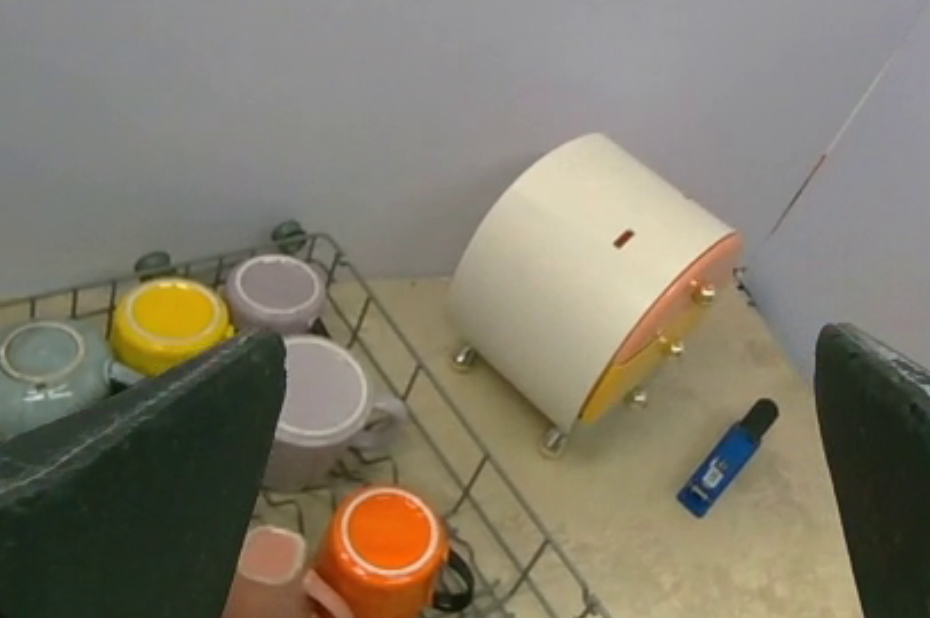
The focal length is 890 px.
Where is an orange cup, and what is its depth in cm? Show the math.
Location: (383, 548)
Edge pixels: (322, 548), (435, 586)
Apparent size = √((435 - 322)² + (586 - 548)²) = 119 px
Actual size ≈ 8.4 cm
Distance = focal length × actual size / apparent size = 890 × 8.4 / 119 = 62.8 cm
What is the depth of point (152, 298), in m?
0.699
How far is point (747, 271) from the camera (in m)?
1.253
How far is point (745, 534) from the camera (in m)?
0.882
